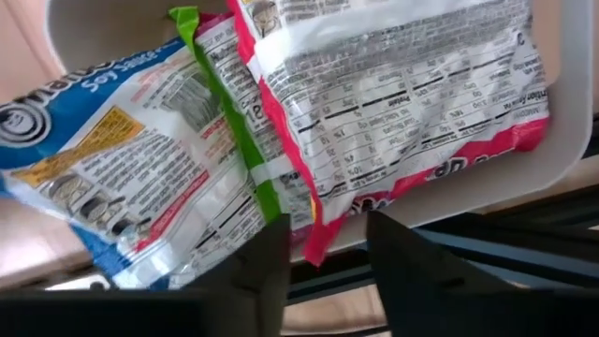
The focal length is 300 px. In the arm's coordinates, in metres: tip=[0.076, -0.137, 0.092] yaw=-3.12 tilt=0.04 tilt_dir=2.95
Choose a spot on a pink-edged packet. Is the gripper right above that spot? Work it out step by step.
Pink-edged packet: pixel (402, 84)
Where the gripper would land: (328, 215)
Error right in the image ≈ 0.030 m
Error up in the image ≈ 0.046 m
Image right, in the arm's axes = (cos(yaw), sin(yaw)) = (cos(-3.12), sin(-3.12)) = (-1.000, -0.022)
Image up, in the arm's axes = (-sin(yaw), cos(yaw)) = (0.022, -1.000)
Move = error right * image right + error up * image up = 0.030 * (-1.000, -0.022) + 0.046 * (0.022, -1.000) = (-0.029, -0.047) m
Target = tip + move = (0.076, -0.137) + (-0.029, -0.047) = (0.047, -0.184) m
Length of the move = sqrt((-0.029)^2 + (-0.047)^2) = 0.055 m
Lined up (within 0.02 m)? 0.055 >= 0.02, so no
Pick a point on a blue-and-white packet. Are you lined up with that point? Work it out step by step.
Blue-and-white packet: pixel (103, 178)
Where the gripper would land: (328, 215)
Error right in the image ≈ -0.077 m
Error up in the image ≈ 0.020 m
Image right, in the arm's axes = (cos(yaw), sin(yaw)) = (cos(-3.12), sin(-3.12)) = (-1.000, -0.022)
Image up, in the arm's axes = (-sin(yaw), cos(yaw)) = (0.022, -1.000)
Move = error right * image right + error up * image up = -0.077 * (-1.000, -0.022) + 0.020 * (0.022, -1.000) = (0.077, -0.018) m
Target = tip + move = (0.076, -0.137) + (0.077, -0.018) = (0.153, -0.155) m
Length of the move = sqrt(0.077^2 + (-0.018)^2) = 0.079 m
Lined up (within 0.02 m)? 0.079 >= 0.02, so no
